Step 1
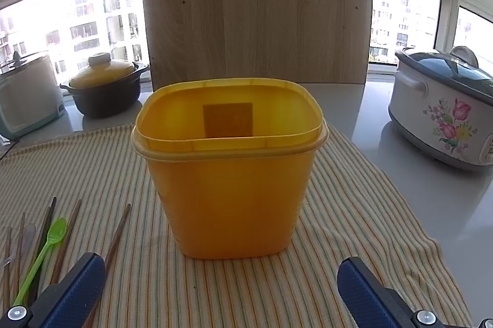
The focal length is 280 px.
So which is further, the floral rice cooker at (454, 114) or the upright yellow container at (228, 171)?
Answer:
floral rice cooker
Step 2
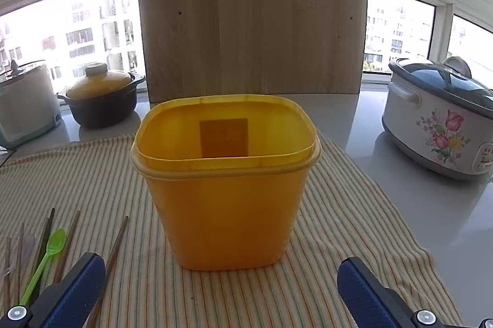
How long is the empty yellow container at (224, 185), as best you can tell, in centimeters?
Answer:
17.2
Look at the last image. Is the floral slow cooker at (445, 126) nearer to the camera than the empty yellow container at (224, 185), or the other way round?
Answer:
empty yellow container
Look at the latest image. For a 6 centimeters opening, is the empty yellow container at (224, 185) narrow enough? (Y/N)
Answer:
N
